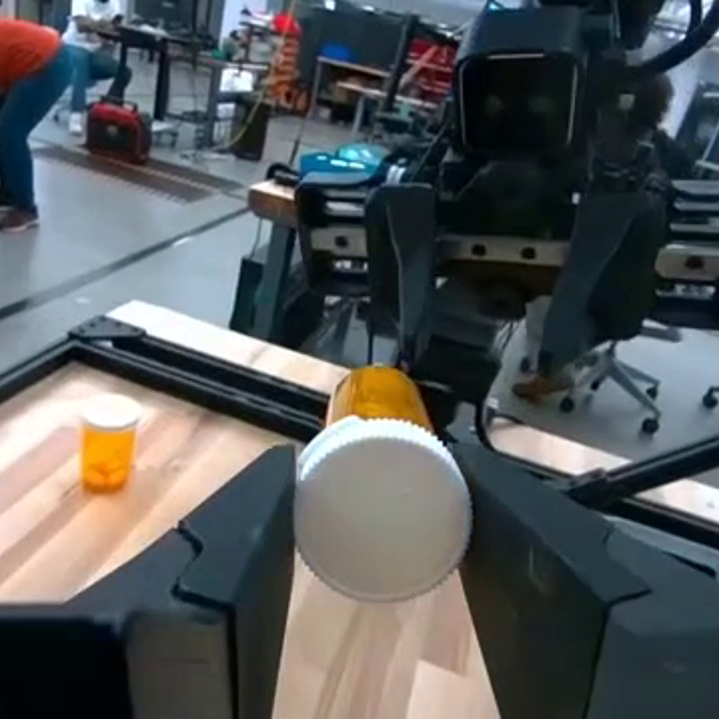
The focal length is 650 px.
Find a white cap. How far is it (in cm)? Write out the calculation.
Position in the image: (383, 493)
Edges: (382, 419), (382, 601)
Apparent size = 601 - 419 = 182 px
Physical size ~ 2.7 cm
Depth = focal length * physical size / apparent size = 650 * 2.7 / 182 = 9.6 cm
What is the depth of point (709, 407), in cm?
296.6
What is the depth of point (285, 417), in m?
0.645
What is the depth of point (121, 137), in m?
4.974
